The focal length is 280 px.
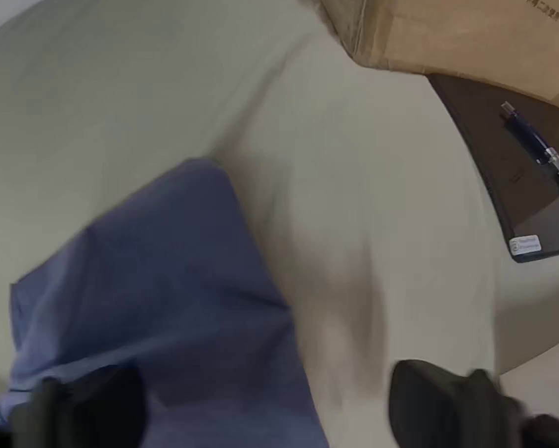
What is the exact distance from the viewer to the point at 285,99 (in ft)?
0.552

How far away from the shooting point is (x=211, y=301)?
0.117 meters

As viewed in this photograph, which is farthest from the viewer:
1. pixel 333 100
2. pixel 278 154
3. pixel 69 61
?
pixel 69 61

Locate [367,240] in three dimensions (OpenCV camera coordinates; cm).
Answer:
(4.3, 0.8, 13.2)

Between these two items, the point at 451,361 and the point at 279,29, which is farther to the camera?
the point at 279,29

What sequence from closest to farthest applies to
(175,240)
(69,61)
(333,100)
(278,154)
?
(175,240)
(278,154)
(333,100)
(69,61)

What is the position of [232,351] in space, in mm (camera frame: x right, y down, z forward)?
(-19, 52, 107)

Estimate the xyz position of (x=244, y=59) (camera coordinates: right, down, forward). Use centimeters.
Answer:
(-2.4, -12.2, 18.6)

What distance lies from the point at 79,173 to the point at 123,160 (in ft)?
0.106

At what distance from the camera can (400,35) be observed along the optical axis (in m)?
0.166

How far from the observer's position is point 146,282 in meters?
0.115

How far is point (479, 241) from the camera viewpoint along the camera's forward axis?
0.440ft

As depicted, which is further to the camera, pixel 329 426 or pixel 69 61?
pixel 69 61

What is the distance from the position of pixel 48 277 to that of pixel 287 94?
0.179 metres

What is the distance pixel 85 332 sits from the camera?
0.111 m

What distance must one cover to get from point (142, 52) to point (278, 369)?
0.835ft

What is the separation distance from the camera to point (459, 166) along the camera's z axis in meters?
0.155

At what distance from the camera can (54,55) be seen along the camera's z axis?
20.9cm

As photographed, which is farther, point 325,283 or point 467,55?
point 467,55

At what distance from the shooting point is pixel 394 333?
114 millimetres

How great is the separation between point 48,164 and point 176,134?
0.097 meters

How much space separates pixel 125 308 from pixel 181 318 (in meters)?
0.028
